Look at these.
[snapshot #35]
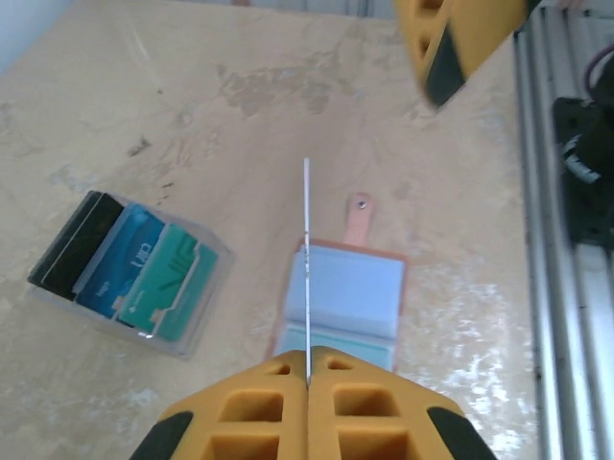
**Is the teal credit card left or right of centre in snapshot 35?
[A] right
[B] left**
B

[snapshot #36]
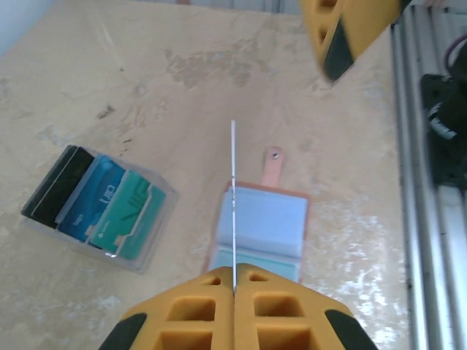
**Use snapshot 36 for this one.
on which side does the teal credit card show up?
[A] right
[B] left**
B

